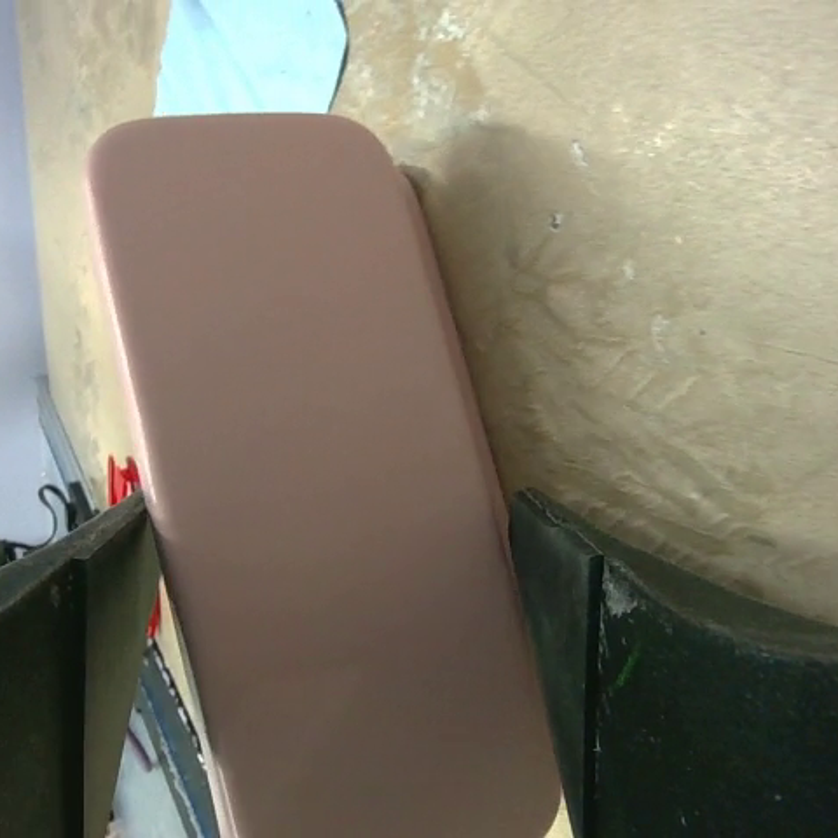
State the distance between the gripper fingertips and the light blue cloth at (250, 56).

~17.5 centimetres

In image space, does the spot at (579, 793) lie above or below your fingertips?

below

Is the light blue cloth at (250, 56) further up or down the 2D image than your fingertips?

up

